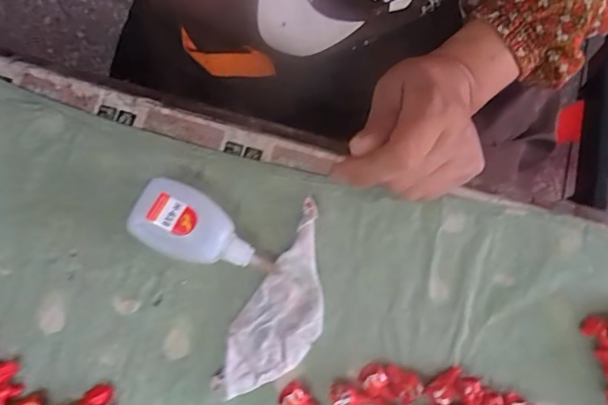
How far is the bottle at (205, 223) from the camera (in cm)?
31.2
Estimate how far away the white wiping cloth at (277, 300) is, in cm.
31.2
